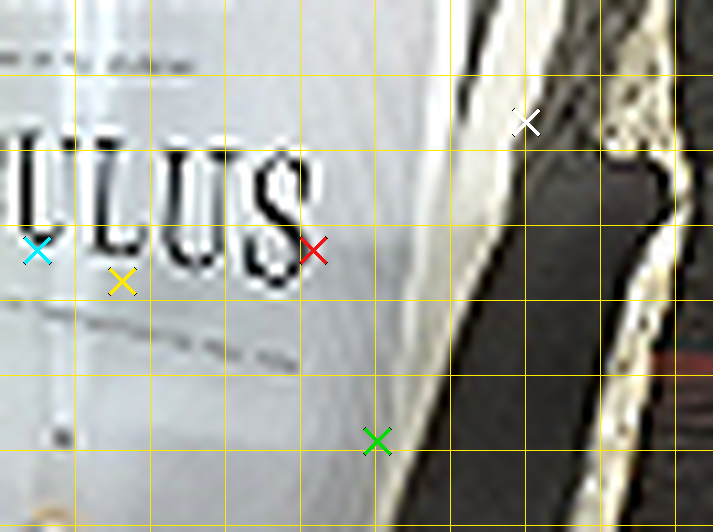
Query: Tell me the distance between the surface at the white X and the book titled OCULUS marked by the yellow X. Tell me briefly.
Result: roughly 0.100 m
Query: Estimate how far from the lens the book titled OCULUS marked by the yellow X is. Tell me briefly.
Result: I'd estimate 0.203 m.
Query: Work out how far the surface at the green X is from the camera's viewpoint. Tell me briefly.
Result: The surface at the green X sits about 0.182 m away.
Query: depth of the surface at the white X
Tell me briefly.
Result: Looks like 0.144 m.
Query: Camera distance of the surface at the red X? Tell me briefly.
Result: It's 0.185 m away.
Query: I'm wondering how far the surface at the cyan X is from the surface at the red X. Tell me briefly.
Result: That's roughly 0.072 m.
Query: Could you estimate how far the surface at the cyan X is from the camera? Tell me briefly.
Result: Around 0.212 m.
